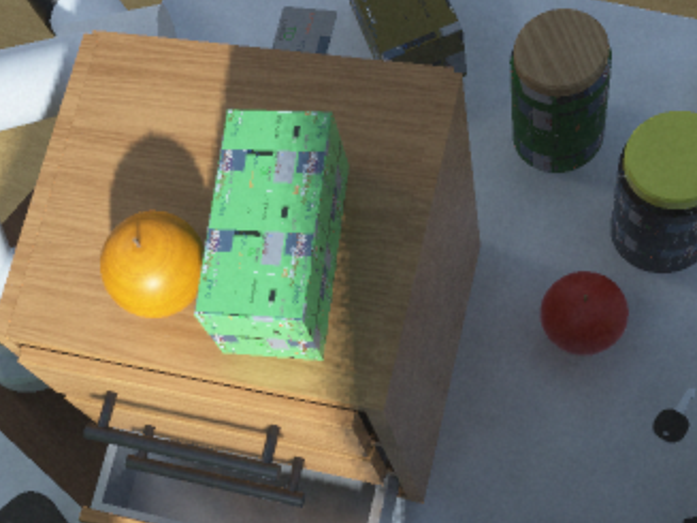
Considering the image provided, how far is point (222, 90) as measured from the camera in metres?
0.873

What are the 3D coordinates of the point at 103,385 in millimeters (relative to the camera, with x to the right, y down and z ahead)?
(-166, 84, 844)

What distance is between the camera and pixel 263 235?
74.4 centimetres

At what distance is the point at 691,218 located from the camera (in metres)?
0.985

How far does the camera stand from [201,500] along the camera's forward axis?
105.7cm

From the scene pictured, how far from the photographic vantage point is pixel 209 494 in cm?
105.8

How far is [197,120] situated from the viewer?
86.7cm

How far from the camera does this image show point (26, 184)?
2.018 m

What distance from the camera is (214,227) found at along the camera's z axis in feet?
2.463

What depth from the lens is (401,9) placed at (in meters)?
1.129
